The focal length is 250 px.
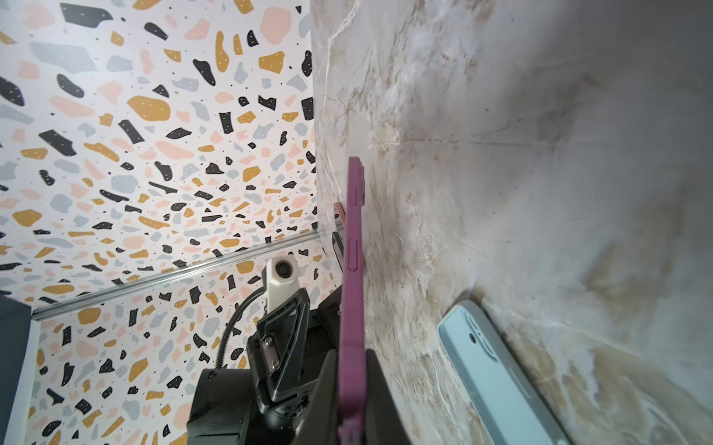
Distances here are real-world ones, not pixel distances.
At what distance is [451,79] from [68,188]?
0.811 metres

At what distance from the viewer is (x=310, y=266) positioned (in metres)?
0.995

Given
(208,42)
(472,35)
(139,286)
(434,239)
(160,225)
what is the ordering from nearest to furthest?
(472,35) → (434,239) → (208,42) → (160,225) → (139,286)

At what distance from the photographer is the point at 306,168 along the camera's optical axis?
77.4 cm

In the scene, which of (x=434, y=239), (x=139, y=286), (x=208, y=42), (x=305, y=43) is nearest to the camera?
(x=434, y=239)

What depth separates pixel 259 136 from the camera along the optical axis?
63.5 centimetres

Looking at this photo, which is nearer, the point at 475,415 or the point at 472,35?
the point at 472,35

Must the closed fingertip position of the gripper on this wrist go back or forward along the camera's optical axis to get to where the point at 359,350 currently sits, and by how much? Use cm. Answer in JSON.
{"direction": "back", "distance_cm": 2.2}

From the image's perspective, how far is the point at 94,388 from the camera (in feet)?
2.456

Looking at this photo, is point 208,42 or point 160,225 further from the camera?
point 160,225

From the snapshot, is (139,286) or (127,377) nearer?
(127,377)

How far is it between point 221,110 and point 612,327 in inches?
25.95

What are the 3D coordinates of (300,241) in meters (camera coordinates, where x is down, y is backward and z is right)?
(0.084, -1.032, -0.213)

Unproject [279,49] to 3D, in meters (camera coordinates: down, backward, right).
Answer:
(-0.323, -0.504, -0.148)

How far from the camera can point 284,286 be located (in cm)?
29.0

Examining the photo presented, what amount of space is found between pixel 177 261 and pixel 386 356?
0.797 m

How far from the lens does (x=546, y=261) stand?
5.21 inches

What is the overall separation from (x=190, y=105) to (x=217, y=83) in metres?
0.073

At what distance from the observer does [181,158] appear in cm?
60.2

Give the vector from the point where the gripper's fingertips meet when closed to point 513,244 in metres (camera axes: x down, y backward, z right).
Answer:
(-0.037, -0.055, 0.098)

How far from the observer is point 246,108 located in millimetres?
569

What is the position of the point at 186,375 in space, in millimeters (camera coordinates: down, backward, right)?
(458, -788, -522)

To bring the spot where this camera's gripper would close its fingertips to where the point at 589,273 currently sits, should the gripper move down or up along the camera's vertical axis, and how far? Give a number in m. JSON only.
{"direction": "up", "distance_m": 0.028}

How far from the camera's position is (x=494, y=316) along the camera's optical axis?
17.9 centimetres

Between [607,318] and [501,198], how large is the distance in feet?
0.230

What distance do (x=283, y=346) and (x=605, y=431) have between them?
212 mm

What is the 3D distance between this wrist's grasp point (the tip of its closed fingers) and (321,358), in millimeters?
166
